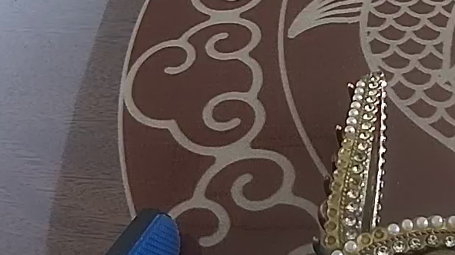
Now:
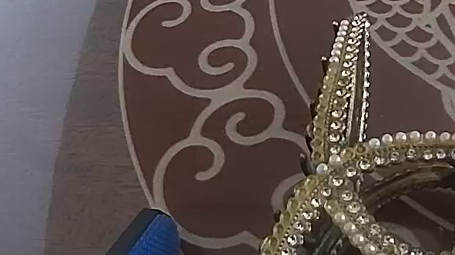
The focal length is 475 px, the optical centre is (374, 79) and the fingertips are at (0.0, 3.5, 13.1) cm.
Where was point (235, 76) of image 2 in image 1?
[242, 133]
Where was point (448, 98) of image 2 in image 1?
out of view
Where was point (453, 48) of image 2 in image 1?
out of view
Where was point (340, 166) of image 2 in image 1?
[356, 254]
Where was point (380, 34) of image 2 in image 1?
[397, 91]
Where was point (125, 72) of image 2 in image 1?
[124, 122]
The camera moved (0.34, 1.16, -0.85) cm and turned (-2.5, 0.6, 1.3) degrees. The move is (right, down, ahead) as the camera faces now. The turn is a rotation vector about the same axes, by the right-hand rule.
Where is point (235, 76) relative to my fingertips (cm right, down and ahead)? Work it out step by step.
In image 1: (242, 133)
Lens distortion: small
Without the rotation = (242, 133) rotated by (2.5, -0.6, -1.3) degrees = (238, 115)
Shift in y = 115 - 76 = 39 px
Pixels from centre = 115 - 79 = 36 px
Depth = (focal length × move down - pixels from centre × move ahead) / shift = (475 × 1.16 - 36 × (-0.85)) / 39 = (551 - (-30.6)) / 39 = 581.6 / 39 = 14.9 cm
Right of the camera = (x - centre x) × depth / focal length = (235 - 374) × 14.9 / 475 = -4.4 cm
Down from the camera = (y - centre y) × depth / focal length = (76 - 79) × 14.9 / 475 = -0.1 cm
From the fingertips = (right, down, depth) - fingertips = (-4.4, -0.1, 14.9) - (0.0, 3.5, 13.1) = (-4.4, -3.6, 1.8) cm
Would the fingertips close on that exact spot? no
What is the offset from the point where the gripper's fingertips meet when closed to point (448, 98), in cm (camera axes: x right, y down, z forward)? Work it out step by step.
In image 1: out of view, so can't triangulate
Estimated depth ≈ 13.6 cm
Right of the camera = (x - centre x) × depth / focal length = (448 - 374) × 13.6 / 475 = 2.1 cm
Down from the camera = (y - centre y) × depth / focal length = (98 - 79) × 13.6 / 475 = 0.5 cm
From the fingertips = (right, down, depth) - fingertips = (2.1, 0.5, 13.6) - (0.0, 3.5, 13.1) = (2.1, -3.0, 0.5) cm
Would the fingertips close on that exact spot? no
